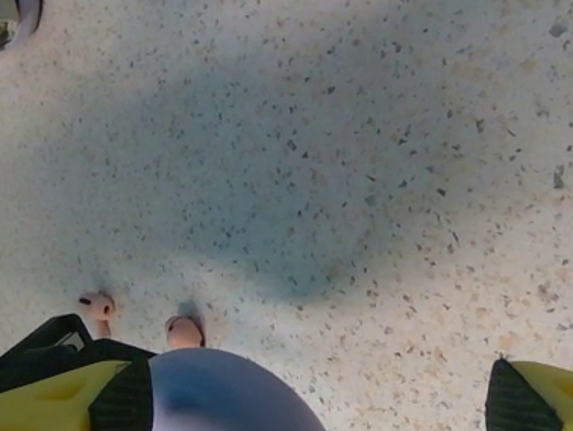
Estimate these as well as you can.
**How far into the scene is the spot at pixel (112, 275), counting from the camera? Give it in m. Leave out the unit.**
0.352

**what is distance of the spot at pixel (302, 143) to the camera
Give it in m. Leave out the unit.**
0.212

**Between the spot at pixel (261, 325) and the spot at pixel (481, 175), which is nearer the lens?**
spot at pixel (481, 175)

**dist the spot at pixel (261, 325) to the spot at pixel (146, 146)? Give it in m. Leave out the unit.**
0.110

**which one closer to camera, the spot at pixel (146, 146) or the spot at pixel (332, 20)?**
spot at pixel (332, 20)

**Length of the straight line joining the spot at pixel (112, 275) and the spot at pixel (332, 20)? Give it in m. Leave out the unit.**
0.222

**What is the distance between the spot at pixel (481, 175) and the spot at pixel (241, 53), measured point to point? Give it in m. Leave out the unit.**
0.111

